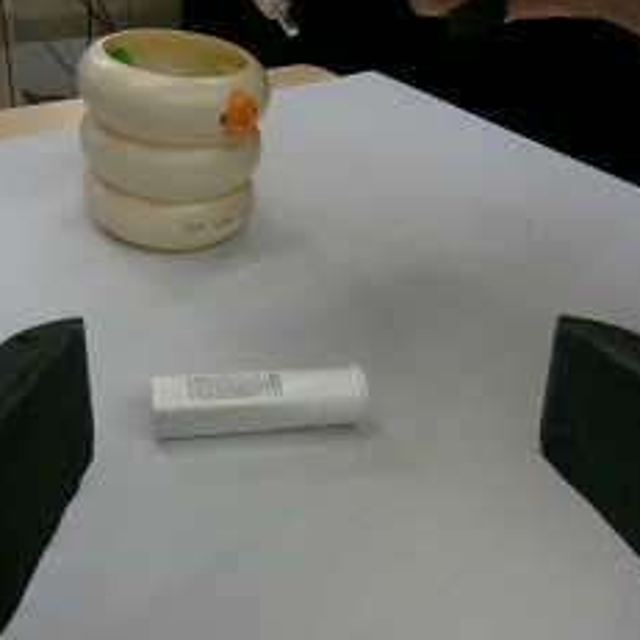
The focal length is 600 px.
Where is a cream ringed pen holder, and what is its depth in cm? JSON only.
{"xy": [175, 90], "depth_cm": 28.8}
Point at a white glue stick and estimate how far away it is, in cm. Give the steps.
Location: (228, 403)
Edges: (154, 409), (367, 391)
Size in the image = √((367 − 154)² + (409 − 391)²) = 214 px
True size ≈ 8.7 cm
Depth = focal length × true size / size in the image = 600 × 8.7 / 214 = 24.4 cm
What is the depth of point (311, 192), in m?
0.430
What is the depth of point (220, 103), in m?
0.295
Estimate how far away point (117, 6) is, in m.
1.619
